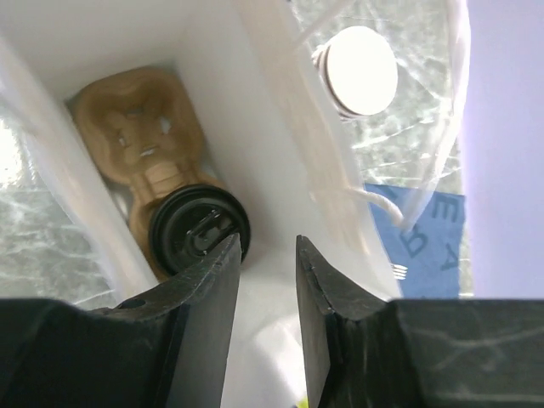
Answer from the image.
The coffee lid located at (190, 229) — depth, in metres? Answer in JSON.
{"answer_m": 0.272}
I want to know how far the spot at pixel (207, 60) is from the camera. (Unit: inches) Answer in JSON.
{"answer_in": 9.7}
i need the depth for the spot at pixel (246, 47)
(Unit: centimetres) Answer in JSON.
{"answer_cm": 19.2}
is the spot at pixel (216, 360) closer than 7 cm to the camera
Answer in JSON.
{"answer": false}
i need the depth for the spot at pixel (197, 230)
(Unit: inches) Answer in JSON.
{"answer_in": 10.7}
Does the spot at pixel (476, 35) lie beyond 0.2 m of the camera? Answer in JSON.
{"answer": true}
